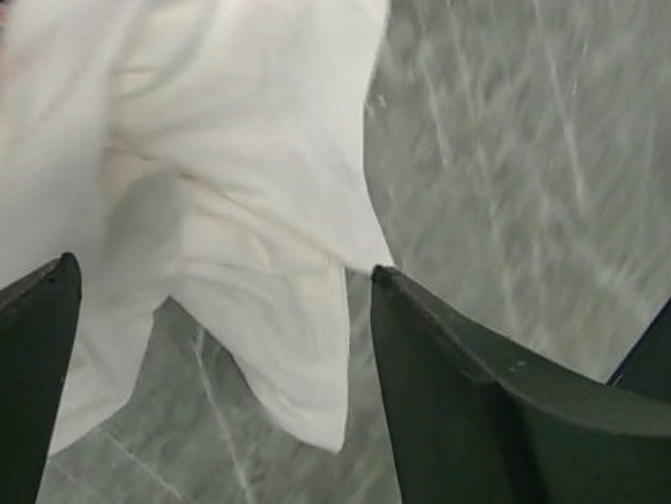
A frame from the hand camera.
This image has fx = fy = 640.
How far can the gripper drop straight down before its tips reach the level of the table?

16.3 centimetres

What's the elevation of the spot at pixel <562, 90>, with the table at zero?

0.0 centimetres

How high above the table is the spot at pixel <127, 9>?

2.5 centimetres

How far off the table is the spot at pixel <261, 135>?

1.6 centimetres

